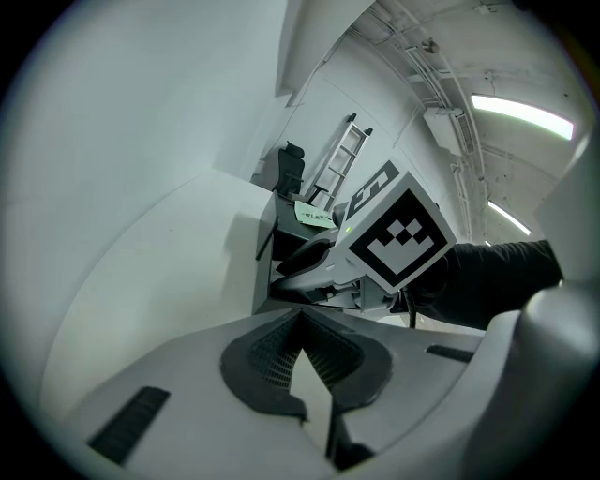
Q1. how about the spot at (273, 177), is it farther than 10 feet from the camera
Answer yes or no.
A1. no

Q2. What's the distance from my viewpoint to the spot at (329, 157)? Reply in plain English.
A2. The estimated depth of the spot at (329, 157) from the camera is 6.2 feet.

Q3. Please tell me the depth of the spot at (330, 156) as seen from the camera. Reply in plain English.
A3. The spot at (330, 156) sits 6.2 feet from the camera.

